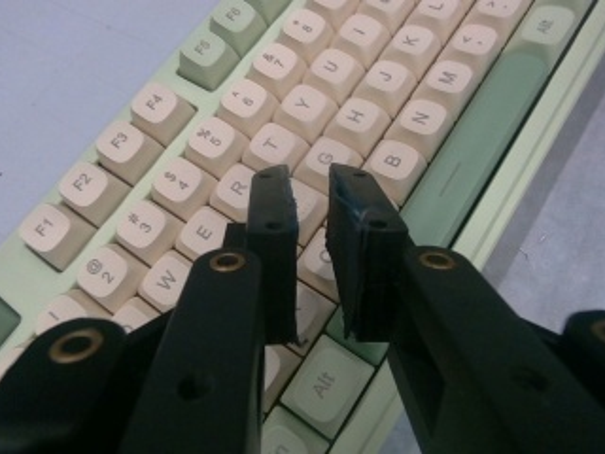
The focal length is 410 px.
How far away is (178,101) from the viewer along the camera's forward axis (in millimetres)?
147

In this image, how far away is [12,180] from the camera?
0.193 meters

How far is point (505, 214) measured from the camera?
0.429 feet

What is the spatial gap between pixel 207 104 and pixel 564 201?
13.5cm

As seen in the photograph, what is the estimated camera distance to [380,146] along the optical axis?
0.136m

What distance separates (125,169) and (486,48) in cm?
13.2

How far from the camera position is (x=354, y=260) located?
0.278ft

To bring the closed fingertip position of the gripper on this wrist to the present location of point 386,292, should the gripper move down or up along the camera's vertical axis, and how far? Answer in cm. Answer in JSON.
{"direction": "down", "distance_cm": 1.8}

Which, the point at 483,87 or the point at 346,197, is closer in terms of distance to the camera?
the point at 346,197

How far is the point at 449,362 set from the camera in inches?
2.39

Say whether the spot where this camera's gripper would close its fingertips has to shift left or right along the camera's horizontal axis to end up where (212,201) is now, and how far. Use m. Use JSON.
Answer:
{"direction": "left", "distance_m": 0.031}

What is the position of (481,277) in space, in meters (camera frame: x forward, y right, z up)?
(0.075, 0.032, -0.009)

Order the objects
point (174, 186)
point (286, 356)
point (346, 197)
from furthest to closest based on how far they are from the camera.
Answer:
1. point (174, 186)
2. point (286, 356)
3. point (346, 197)

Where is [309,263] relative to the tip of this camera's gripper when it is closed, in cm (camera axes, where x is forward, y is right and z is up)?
(1.5, 0.1, -1.5)

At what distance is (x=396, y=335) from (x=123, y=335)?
5.3 centimetres

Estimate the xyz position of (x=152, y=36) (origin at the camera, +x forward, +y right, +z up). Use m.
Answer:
(0.217, -0.081, 0.102)

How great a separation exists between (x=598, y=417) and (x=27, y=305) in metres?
0.151

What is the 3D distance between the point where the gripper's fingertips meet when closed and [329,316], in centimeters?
3.4

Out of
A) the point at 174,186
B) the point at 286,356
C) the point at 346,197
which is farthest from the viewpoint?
the point at 174,186

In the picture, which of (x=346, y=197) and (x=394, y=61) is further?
(x=394, y=61)

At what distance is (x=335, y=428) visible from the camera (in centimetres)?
11.0

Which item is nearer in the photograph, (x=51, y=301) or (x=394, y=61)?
(x=51, y=301)

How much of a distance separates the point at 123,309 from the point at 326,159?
0.259 ft

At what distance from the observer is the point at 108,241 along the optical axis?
0.441 feet

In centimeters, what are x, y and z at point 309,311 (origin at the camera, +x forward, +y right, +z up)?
(11.7, 0.2, -2.4)

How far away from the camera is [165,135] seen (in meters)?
0.146

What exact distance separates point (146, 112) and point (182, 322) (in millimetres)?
106
